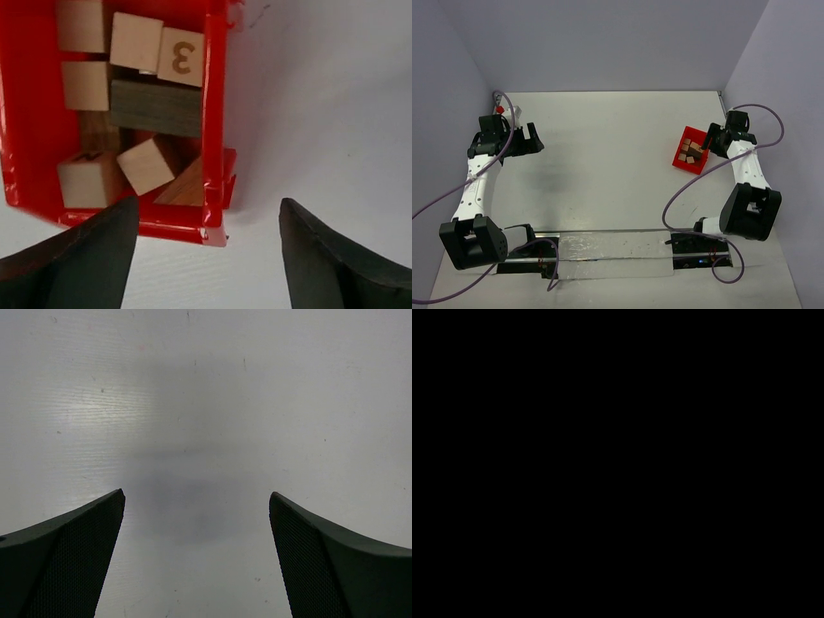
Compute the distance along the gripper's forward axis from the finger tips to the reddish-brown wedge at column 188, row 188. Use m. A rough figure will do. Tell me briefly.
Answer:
0.06 meters along the approach axis.
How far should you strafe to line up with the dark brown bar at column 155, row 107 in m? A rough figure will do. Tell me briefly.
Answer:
From here, 0.03 meters left.
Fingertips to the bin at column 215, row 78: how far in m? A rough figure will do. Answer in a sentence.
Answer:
The bin at column 215, row 78 is 0.06 meters away.
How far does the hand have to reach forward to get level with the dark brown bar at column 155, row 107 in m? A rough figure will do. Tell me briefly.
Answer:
Roughly 0.08 meters ahead of the tips.
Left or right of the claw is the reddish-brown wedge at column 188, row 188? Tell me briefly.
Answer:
Left, I think.
